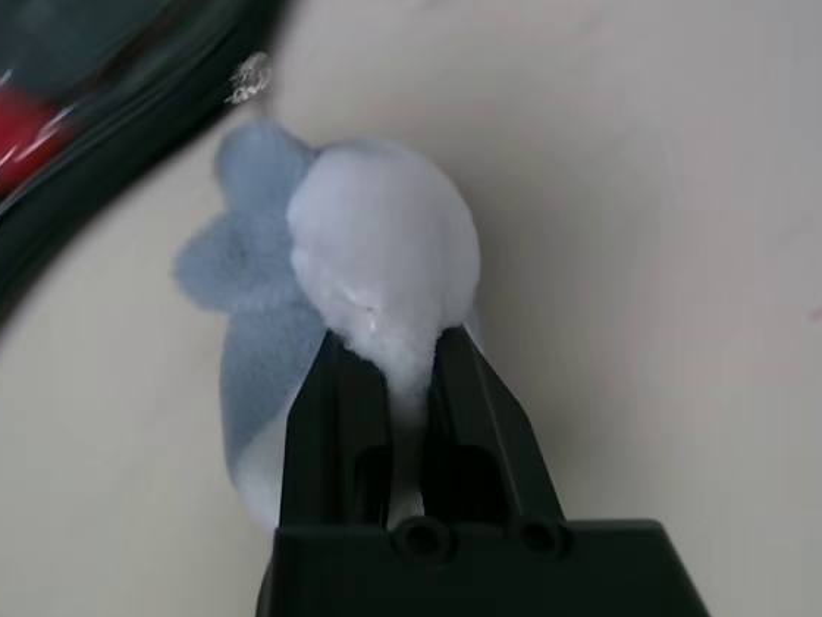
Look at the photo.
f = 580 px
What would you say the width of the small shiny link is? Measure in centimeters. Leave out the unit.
1.1
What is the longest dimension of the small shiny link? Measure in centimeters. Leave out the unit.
1.9
